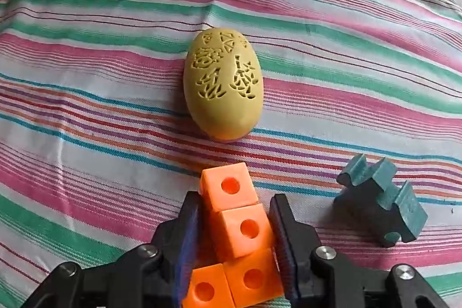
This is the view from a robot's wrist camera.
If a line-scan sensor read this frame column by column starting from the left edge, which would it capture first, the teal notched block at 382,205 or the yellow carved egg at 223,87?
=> the yellow carved egg
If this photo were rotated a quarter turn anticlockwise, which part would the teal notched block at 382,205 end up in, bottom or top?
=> top
